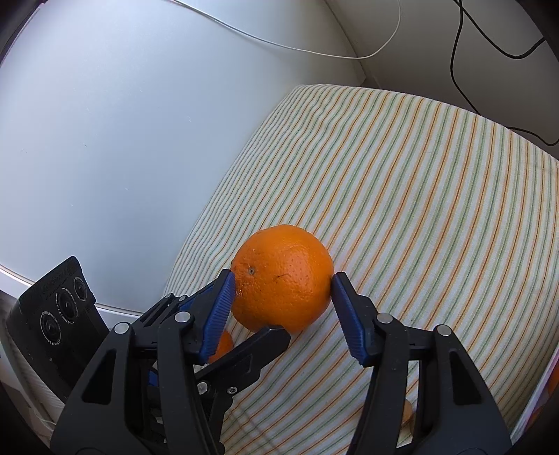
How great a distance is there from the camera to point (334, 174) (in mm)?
166

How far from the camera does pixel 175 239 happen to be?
0.263 meters

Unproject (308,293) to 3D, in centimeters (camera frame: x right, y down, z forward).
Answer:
(1.4, 3.8, 10.7)

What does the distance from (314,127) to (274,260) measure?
0.489 ft

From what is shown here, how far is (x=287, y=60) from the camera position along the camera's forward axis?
241mm

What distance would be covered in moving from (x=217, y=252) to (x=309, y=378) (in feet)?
0.489

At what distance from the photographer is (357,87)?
0.613 ft

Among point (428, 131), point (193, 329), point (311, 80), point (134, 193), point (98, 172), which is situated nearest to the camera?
point (193, 329)

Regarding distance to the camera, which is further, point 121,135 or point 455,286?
point 121,135

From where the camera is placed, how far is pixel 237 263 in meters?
0.124

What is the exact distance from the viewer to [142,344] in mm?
59

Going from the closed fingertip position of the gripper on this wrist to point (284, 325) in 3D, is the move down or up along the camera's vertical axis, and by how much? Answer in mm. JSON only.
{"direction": "down", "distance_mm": 19}

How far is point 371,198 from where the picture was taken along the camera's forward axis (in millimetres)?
140

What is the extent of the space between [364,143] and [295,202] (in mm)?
77

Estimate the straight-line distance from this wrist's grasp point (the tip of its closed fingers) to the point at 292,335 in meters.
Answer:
0.045

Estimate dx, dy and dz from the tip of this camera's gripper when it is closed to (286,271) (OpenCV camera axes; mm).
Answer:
(2, -11, -21)

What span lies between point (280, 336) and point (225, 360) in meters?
0.030

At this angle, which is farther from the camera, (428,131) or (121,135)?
(121,135)

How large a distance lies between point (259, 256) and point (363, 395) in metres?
0.110

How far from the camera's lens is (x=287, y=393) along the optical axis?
0.118 metres

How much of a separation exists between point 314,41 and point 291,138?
0.203 m

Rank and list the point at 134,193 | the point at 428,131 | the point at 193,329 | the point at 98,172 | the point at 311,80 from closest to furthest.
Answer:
the point at 193,329 → the point at 428,131 → the point at 98,172 → the point at 134,193 → the point at 311,80

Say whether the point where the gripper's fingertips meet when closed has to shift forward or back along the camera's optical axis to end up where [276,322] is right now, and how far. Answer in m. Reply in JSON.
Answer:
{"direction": "back", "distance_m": 0.024}

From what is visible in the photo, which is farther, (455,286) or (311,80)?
(311,80)

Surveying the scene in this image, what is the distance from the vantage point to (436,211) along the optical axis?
110 millimetres

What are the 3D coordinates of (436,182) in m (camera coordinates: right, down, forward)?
(0.104, -0.026, 0.114)

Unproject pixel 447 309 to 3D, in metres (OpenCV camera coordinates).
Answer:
(0.095, 0.050, 0.087)
